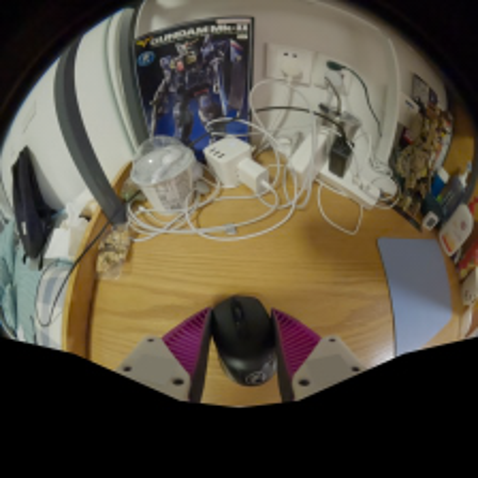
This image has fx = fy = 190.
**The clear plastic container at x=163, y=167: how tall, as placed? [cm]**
10.6

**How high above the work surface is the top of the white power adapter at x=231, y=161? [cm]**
6.3

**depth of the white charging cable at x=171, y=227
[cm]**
26.4

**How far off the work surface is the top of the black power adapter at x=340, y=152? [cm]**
10.5

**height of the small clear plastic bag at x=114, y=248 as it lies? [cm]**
2.4

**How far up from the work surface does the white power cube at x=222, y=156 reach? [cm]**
6.3

